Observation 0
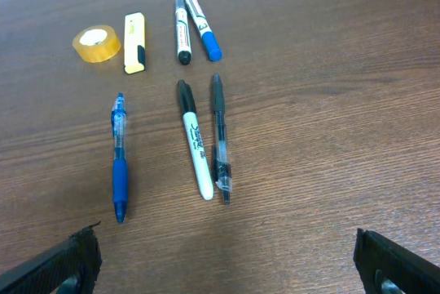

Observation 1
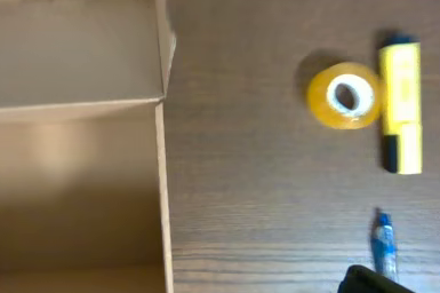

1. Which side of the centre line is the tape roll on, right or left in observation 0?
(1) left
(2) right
(1) left
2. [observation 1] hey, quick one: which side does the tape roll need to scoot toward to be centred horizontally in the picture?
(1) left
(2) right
(1) left
